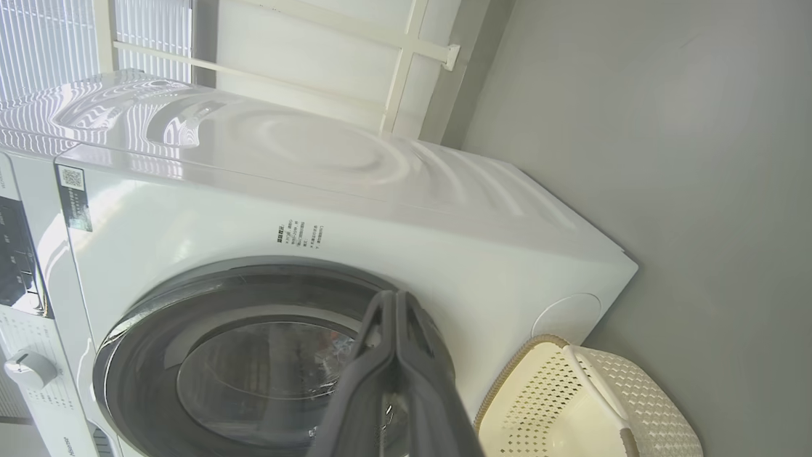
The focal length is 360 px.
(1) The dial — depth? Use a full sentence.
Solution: The camera's distance to the dial comes out to 43 centimeters.
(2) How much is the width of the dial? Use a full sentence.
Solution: A gripper closing on the dial needs an opening of about 5 centimeters.
